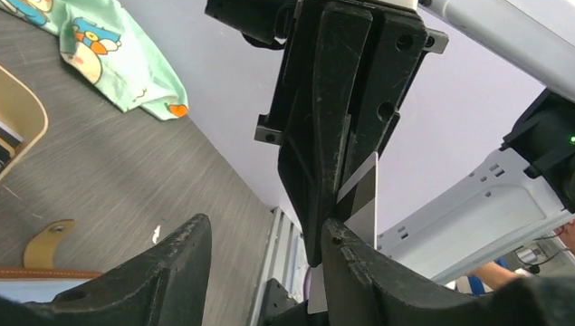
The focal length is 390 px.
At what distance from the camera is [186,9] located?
2.048 feet

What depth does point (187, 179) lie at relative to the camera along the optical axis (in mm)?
536

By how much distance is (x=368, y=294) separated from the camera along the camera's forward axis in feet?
0.257

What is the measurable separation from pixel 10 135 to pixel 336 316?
32.3 cm

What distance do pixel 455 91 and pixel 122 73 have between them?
50.1cm

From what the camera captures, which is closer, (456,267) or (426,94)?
(456,267)

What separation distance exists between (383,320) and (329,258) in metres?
0.059

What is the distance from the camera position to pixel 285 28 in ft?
0.857

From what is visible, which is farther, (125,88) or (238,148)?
(238,148)

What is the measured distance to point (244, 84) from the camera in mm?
659

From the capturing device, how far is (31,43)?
42.8 cm

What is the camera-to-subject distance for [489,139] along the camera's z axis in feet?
2.186

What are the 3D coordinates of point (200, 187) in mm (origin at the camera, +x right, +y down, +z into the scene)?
(-124, 36, 553)

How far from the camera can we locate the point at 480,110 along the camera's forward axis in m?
0.650

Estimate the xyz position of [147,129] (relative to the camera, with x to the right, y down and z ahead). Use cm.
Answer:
(-19.1, -4.5, 52.6)

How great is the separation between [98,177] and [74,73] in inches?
6.08

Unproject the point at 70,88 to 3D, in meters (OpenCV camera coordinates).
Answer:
(-0.249, -0.085, 0.439)

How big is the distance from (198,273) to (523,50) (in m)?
0.280

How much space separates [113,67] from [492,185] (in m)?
0.439

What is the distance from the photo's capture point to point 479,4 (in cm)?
26.6

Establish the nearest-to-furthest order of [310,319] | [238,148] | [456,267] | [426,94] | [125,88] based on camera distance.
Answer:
[456,267], [310,319], [125,88], [426,94], [238,148]

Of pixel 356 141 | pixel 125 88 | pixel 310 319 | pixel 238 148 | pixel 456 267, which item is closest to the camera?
pixel 356 141
